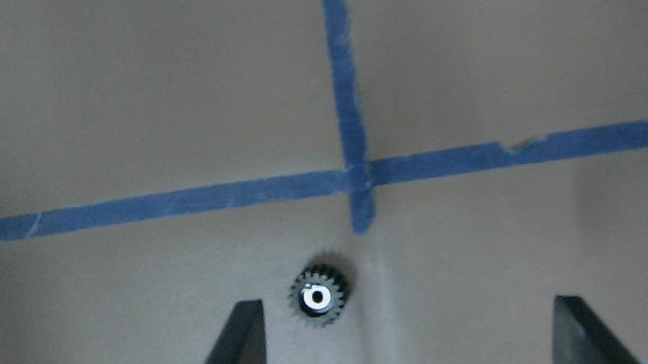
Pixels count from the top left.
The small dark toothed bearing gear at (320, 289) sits 20.7 cm from the camera.
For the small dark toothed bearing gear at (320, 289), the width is 2.1 cm.
